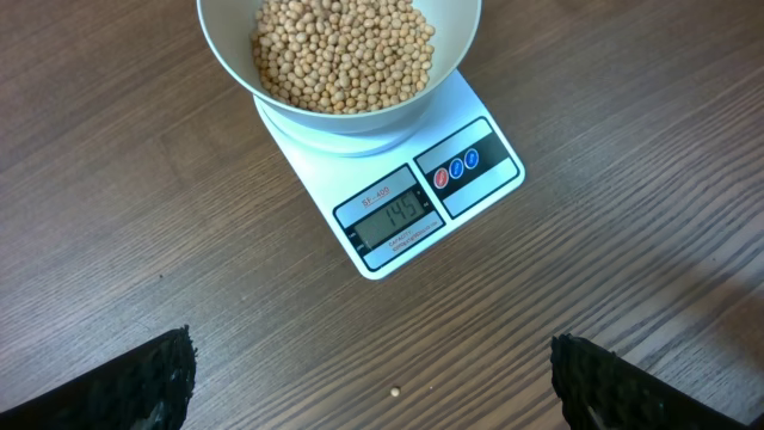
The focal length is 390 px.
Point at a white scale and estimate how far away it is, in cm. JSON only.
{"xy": [399, 195], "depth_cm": 29.0}
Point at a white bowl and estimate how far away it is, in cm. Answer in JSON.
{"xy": [227, 28], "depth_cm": 23.7}
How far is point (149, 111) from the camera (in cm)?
31.4
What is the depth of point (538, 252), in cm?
31.0
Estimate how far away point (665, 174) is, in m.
0.33
